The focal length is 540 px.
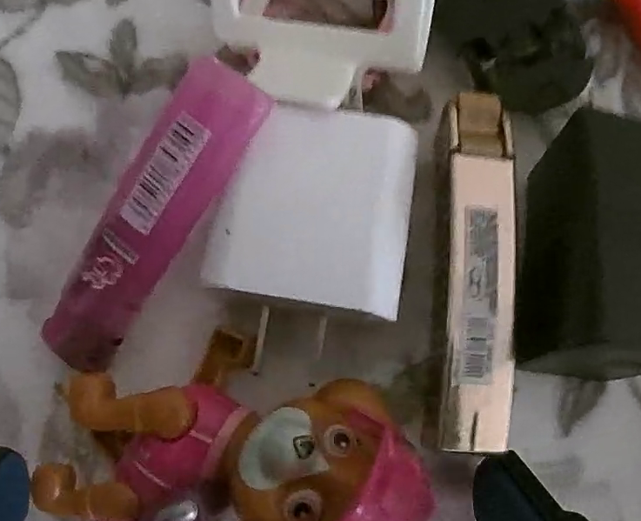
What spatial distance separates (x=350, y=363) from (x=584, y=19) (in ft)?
0.434

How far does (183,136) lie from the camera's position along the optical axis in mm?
102

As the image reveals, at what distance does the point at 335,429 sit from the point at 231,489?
2.5 cm

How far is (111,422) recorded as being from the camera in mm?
101

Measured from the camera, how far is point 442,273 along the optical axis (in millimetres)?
119

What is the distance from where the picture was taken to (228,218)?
106mm

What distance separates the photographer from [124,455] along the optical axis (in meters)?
0.102

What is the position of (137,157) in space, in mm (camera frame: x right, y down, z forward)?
(-38, -22, 107)

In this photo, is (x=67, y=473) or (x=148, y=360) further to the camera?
(x=148, y=360)

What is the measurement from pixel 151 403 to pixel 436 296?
0.068 metres

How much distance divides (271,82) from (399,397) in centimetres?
7.7

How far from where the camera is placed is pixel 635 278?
3.50 inches

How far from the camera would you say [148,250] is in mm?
108

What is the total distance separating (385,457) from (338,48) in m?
0.086

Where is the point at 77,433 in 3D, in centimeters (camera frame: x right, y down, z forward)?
(-6.1, 4.4, 12.0)

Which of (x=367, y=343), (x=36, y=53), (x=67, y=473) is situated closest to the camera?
(x=67, y=473)

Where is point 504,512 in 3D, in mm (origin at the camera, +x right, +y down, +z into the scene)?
(38, 48, 92)

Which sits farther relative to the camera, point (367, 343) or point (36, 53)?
point (36, 53)

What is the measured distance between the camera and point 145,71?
0.146m

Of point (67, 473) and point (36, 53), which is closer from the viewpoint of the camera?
point (67, 473)

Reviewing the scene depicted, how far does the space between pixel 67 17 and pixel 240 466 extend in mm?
152

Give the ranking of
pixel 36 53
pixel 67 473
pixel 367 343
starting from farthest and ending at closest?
pixel 36 53, pixel 367 343, pixel 67 473

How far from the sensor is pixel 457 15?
0.126m
